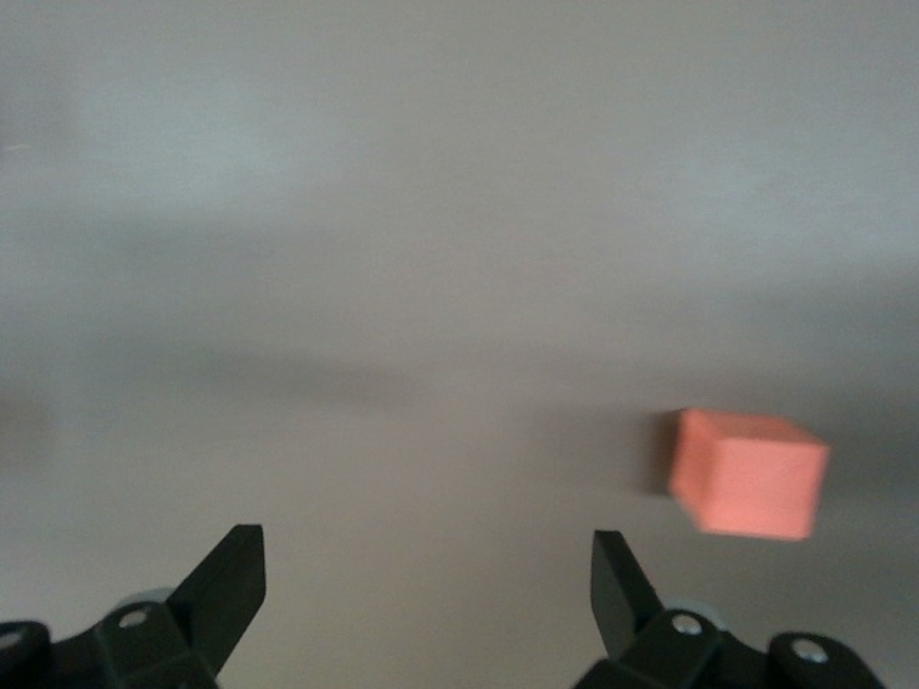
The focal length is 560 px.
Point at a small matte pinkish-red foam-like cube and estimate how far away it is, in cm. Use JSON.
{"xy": [748, 470], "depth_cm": 31.9}
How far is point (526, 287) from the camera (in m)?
0.365
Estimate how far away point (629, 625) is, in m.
0.117
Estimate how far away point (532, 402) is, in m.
0.382
